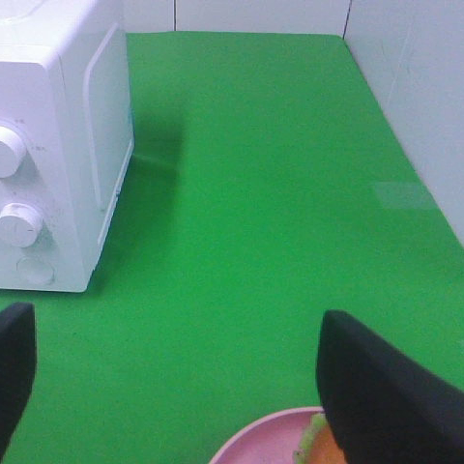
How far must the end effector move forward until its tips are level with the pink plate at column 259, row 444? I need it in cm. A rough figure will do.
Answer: Approximately 17 cm
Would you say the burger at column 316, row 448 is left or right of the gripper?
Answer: Right
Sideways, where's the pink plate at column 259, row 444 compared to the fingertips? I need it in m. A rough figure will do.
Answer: Right: 0.06 m
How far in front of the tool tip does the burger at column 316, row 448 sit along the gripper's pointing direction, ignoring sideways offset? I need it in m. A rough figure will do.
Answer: Approximately 0.12 m
